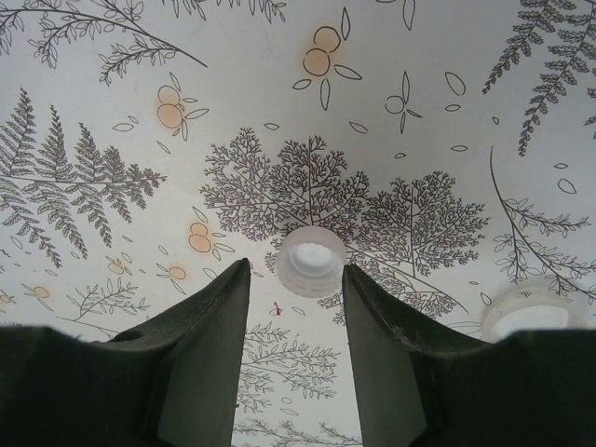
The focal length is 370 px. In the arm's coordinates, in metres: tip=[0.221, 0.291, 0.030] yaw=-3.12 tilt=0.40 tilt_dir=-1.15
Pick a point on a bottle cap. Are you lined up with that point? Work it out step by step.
Bottle cap: at (309, 262)
Going straight down, the gripper lands at: (301, 250)
Error right in the image ≈ 0.004 m
Error up in the image ≈ -0.006 m
Image right, in the arm's axes = (cos(yaw), sin(yaw)) = (cos(-3.12), sin(-3.12)) = (-1.000, -0.022)
Image up, in the arm's axes = (-sin(yaw), cos(yaw)) = (0.022, -1.000)
Move = error right × image right + error up × image up = 0.004 × (-1.000, -0.022) + (-0.006) × (0.022, -1.000) = (-0.004, 0.006) m
Target = tip + move = (0.221, 0.291) + (-0.004, 0.006) = (0.217, 0.297) m
Length of the move = √((-0.004)² + 0.006²) = 0.007 m
Lined up (within 0.02 m)? 0.007 < 0.02, so yes
